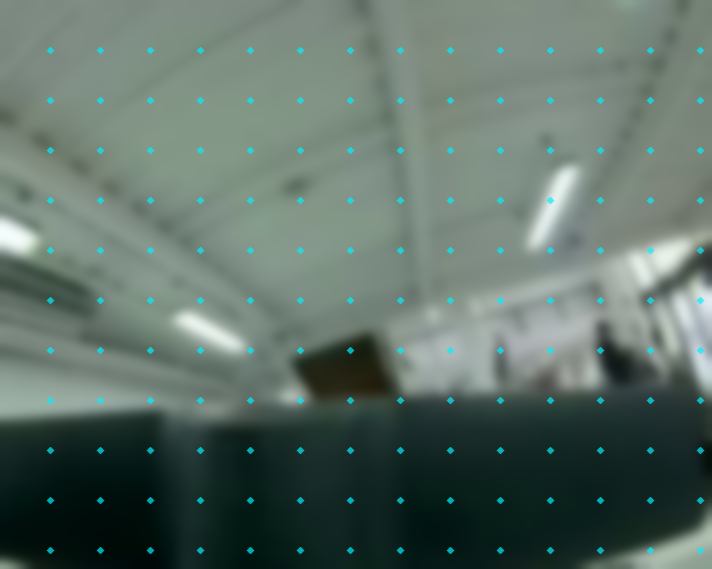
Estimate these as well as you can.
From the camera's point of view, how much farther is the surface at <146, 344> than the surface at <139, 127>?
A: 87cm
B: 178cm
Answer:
B
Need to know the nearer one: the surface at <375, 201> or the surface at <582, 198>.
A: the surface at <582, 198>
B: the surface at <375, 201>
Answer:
B
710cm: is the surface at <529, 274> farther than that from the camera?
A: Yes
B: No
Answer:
B
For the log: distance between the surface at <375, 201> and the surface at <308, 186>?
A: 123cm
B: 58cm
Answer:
B
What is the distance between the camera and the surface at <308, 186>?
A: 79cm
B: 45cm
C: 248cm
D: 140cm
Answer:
C
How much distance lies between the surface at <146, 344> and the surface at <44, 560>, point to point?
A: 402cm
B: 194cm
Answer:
A
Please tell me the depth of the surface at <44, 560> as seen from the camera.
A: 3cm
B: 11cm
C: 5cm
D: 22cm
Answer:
C
